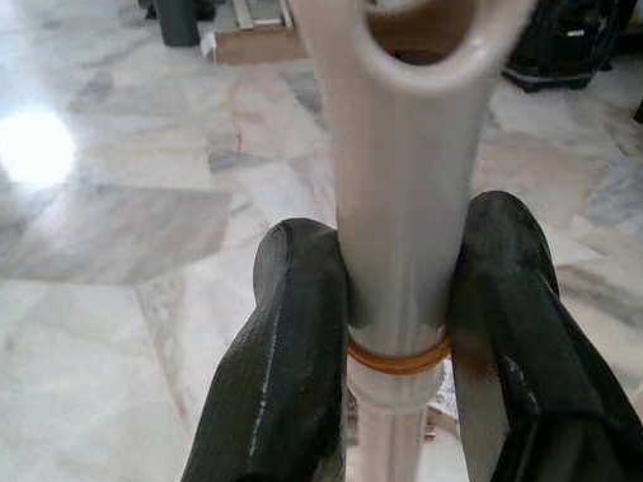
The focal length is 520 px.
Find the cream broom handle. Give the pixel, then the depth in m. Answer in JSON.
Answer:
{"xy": [403, 171], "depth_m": 0.068}

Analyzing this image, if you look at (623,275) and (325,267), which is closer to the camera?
(325,267)

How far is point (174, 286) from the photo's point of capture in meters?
1.053

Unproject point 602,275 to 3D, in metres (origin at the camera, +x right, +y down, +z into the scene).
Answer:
(0.588, 0.072, 1.049)

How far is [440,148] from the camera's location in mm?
65

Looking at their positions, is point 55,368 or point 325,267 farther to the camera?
point 55,368

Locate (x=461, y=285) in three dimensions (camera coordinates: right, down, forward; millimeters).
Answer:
(23, 7, 86)

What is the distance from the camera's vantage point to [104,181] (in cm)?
128.7

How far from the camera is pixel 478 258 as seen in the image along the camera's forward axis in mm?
85

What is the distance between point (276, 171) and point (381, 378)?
4.008 feet

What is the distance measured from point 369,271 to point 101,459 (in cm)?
88.3

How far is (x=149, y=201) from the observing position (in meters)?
1.232

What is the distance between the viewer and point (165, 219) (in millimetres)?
1189

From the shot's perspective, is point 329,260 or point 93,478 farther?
point 93,478

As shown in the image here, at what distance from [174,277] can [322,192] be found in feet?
1.288

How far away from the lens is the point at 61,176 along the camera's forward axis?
1301mm

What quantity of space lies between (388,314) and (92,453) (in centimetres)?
88.7

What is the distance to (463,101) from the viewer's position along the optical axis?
61 millimetres
